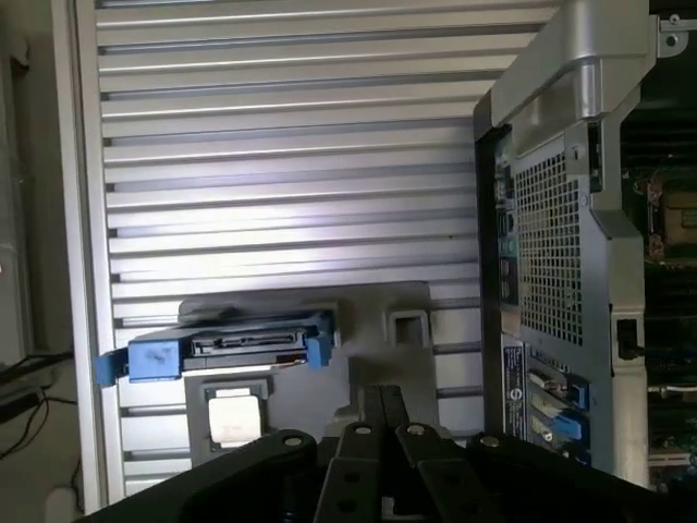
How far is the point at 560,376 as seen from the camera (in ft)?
0.857

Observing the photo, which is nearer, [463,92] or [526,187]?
[526,187]

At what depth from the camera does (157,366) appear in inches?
8.46

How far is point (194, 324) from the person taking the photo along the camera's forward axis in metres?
0.323

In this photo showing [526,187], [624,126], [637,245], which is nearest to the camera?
[637,245]

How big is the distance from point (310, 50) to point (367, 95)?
0.063 metres

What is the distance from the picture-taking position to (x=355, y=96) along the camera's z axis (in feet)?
1.217

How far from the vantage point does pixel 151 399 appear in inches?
14.80

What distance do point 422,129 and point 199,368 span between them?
268 mm

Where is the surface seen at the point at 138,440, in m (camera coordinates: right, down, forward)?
(-0.185, 0.154, 0.376)

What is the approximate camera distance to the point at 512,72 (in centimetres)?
27.5

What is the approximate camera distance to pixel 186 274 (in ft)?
1.230

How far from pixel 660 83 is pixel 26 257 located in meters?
1.437

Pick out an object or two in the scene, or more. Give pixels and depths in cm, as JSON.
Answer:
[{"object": "processor chip", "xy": [233, 413], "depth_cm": 35.5}]

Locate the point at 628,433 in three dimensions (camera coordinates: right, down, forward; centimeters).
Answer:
(13.7, 8.1, 20.7)

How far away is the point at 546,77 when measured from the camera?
23.5cm

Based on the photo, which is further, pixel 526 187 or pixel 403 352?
pixel 403 352

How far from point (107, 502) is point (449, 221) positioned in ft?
1.297
